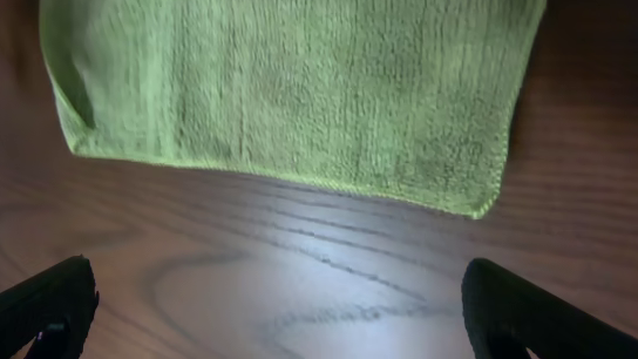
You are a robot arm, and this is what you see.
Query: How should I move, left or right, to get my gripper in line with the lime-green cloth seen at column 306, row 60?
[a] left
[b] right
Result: [b] right
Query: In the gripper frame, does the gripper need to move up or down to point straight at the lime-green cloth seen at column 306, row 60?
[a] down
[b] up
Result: [b] up
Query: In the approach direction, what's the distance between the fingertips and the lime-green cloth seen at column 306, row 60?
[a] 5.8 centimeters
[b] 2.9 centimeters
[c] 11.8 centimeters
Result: [c] 11.8 centimeters
